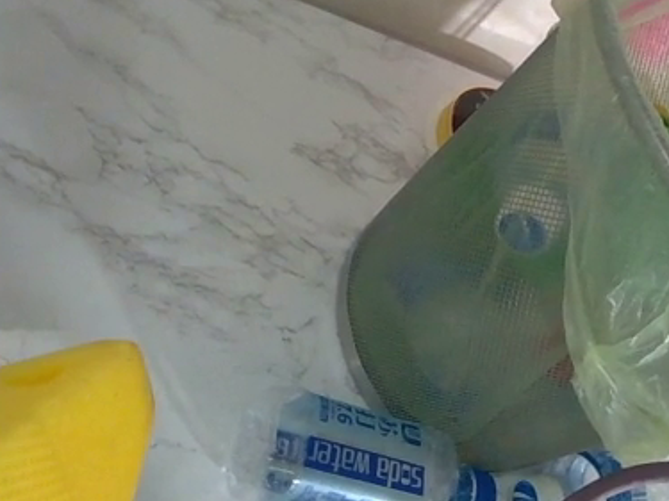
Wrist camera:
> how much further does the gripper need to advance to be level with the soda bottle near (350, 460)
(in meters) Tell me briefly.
0.177 m from the fingertips.
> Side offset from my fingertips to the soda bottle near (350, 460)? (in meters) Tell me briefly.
Roughly 0.046 m left.
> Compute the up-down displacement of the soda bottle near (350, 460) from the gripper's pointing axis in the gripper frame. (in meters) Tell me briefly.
Around 0.251 m down, I think.
